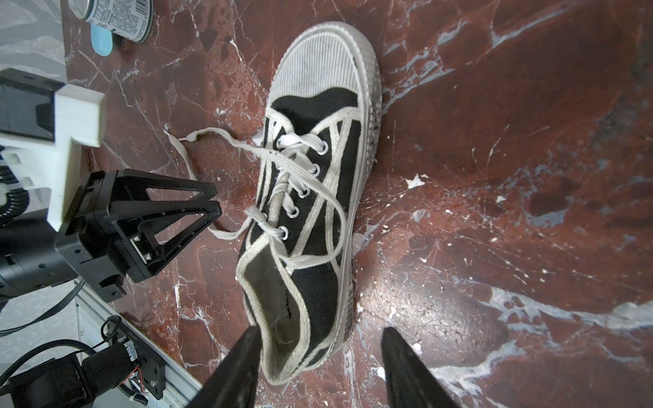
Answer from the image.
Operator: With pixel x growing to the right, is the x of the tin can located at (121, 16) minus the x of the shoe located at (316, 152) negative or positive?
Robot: Negative
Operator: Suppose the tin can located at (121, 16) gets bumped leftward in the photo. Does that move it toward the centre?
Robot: No
